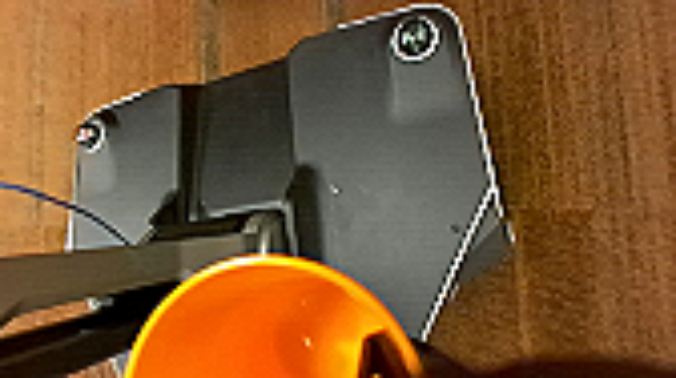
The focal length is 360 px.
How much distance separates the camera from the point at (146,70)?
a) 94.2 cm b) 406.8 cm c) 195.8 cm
a) 94.2 cm
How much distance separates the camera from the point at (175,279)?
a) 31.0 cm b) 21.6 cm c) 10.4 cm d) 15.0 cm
a) 31.0 cm
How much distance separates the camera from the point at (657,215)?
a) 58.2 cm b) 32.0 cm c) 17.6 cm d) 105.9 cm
a) 58.2 cm
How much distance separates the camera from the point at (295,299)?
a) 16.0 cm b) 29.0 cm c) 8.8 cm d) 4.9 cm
a) 16.0 cm
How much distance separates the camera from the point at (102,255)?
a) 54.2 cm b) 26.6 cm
b) 26.6 cm
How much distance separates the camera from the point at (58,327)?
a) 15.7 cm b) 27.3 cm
b) 27.3 cm
